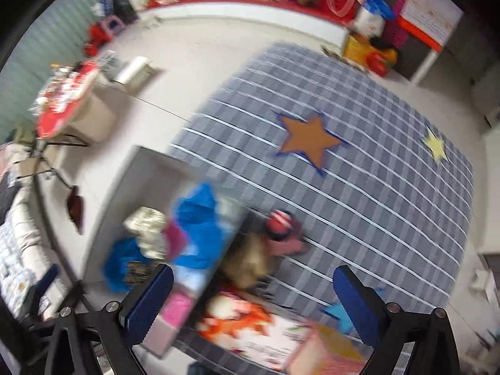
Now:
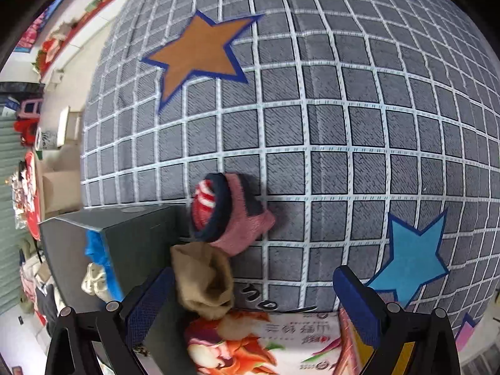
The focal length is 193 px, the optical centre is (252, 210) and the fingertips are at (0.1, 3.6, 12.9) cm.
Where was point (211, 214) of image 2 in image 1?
[284, 230]
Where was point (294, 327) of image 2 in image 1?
[283, 311]
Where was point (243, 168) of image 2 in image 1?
[298, 216]
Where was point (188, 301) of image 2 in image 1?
[247, 264]
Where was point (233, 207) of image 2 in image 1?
[293, 231]
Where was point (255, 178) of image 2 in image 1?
[300, 224]
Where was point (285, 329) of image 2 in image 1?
[279, 310]
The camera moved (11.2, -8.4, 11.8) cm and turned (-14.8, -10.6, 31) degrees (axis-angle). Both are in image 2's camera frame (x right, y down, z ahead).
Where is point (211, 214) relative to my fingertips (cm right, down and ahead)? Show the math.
Match in image 1: (284, 230)
Lens distortion: small
Without the rotation = (284, 230) rotated by (14.8, 10.6, -31) degrees = (314, 151)
Shift in x = 314 - 211 = 103 px
Pixels from centre = 314 - 252 = 62 px
Depth = (focal length * move right - pixels from centre * move ahead) / shift = (193 * 11.2 - 62 * 11.8) / 103 = (2161.6 - 731.6) / 103 = 1430 / 103 = 13.9 cm
Right of the camera = (x - centre x) * depth / focal length = (211 - 252) * 13.9 / 193 = -3.0 cm
Down from the camera = (y - centre y) * depth / focal length = (214 - 210) * 13.9 / 193 = 0.3 cm
Offset = (right, down, depth) - fingertips = (-3.0, 0.3, 13.9) - (0.1, 3.6, 12.9) = (-3.1, -3.3, 1.0) cm
Would closing now pinch that exact spot? no
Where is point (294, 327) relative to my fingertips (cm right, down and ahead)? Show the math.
Match in image 1: (283, 311)
Lens distortion: large, but it has little effect on this depth
Without the rotation = (283, 311) rotated by (14.8, 10.6, -31) degrees = (351, 222)
Shift in y = 222 - 327 = -105 px
Pixels from centre = 222 - 210 = 12 px
Depth = (focal length * move down - pixels from centre * move ahead) / shift = (193 * (-8.4) - 12 * 11.8) / (-105) = (-1621.2 - 141.6) / (-105) = -1762.8 / (-105) = 16.8 cm
Right of the camera ~ 4.3 cm
Down from the camera ~ 12.0 cm
Offset = (right, down, depth) - fingertips = (4.3, 12.0, 16.8) - (0.1, 3.6, 12.9) = (4.2, 8.4, 3.9) cm
Would closing now pinch that exact spot? no
